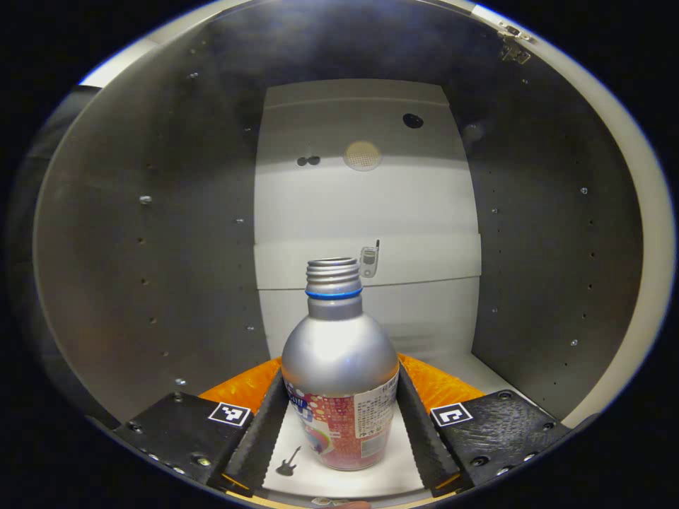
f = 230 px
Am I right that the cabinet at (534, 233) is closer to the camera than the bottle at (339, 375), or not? no
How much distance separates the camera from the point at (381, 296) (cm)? 31.1
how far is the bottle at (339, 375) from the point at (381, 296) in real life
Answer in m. 0.236
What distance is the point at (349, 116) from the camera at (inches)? 12.3
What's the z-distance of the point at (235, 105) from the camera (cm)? 21.9
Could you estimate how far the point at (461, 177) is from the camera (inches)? 12.0
